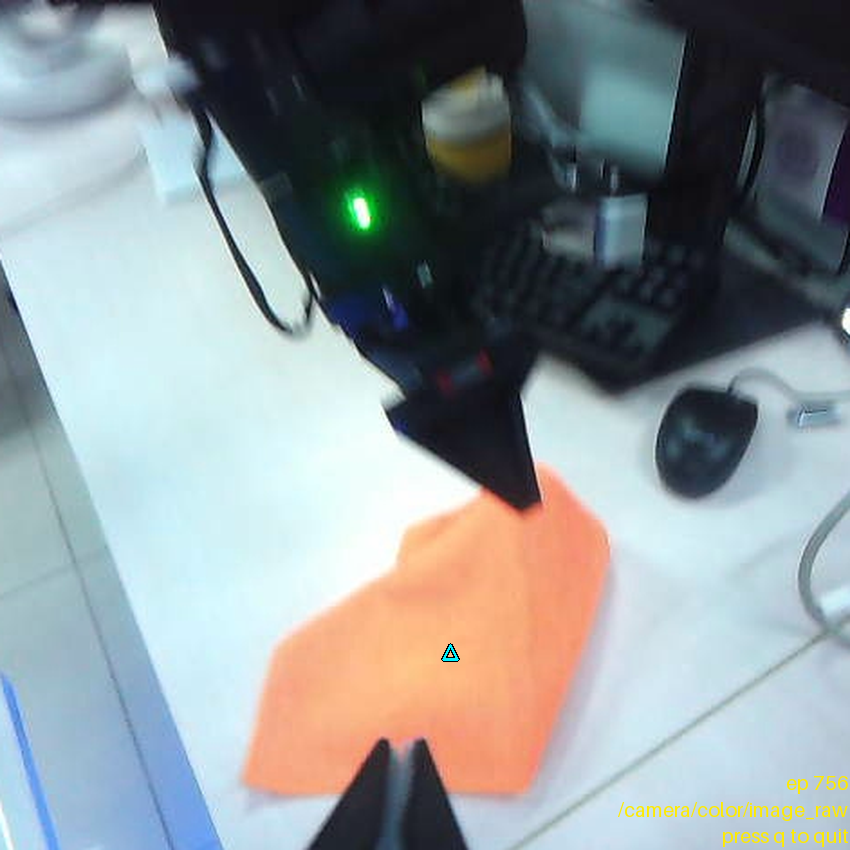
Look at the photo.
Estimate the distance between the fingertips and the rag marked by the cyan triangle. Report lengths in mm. 406mm
